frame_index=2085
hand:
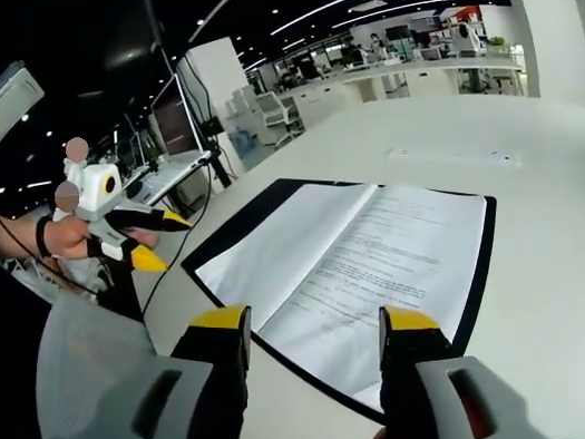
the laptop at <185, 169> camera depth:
57.0 centimeters
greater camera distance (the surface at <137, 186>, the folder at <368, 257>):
the surface at <137, 186>
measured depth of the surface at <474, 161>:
33.6 centimeters
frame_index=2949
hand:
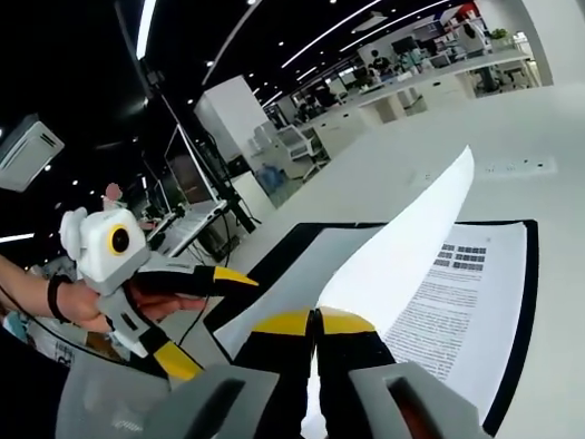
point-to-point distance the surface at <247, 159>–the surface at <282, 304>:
430.1 centimeters
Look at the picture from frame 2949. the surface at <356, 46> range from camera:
446.5 centimeters
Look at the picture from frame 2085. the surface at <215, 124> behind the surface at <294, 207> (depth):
363.7 centimeters
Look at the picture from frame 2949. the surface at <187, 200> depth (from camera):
84.7 centimeters
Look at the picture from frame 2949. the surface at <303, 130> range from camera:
327.9 centimeters
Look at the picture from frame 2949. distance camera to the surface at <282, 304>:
34.6 centimeters
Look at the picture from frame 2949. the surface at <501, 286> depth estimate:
15.4 centimeters
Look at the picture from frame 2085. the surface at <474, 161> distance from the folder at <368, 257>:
30.1 centimeters
